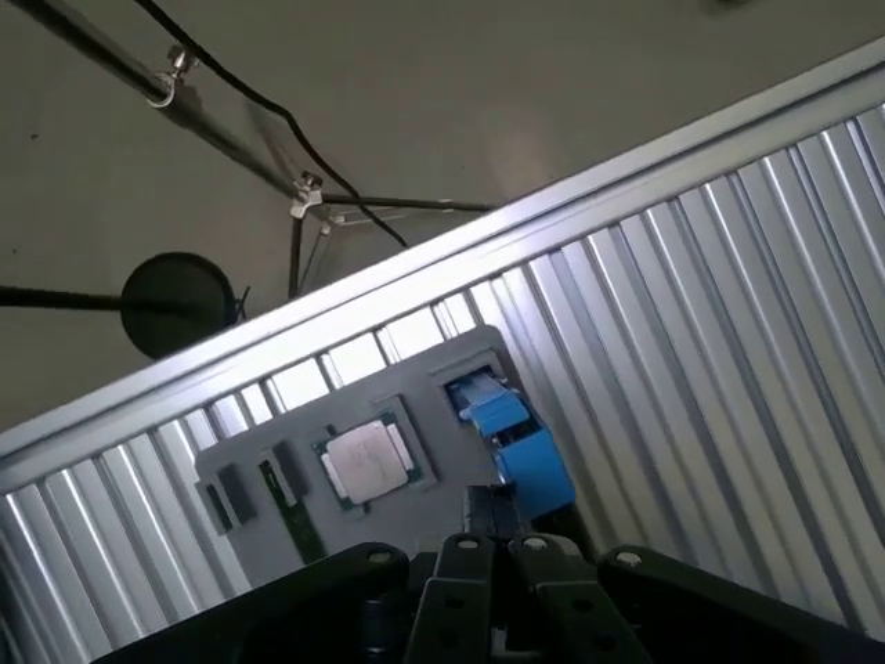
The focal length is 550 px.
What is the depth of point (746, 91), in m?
1.132
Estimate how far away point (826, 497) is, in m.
0.339
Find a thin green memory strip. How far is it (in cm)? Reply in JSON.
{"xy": [302, 531], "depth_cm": 32.7}
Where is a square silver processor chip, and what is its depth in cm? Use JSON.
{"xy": [367, 459], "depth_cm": 32.4}
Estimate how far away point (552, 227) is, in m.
0.343
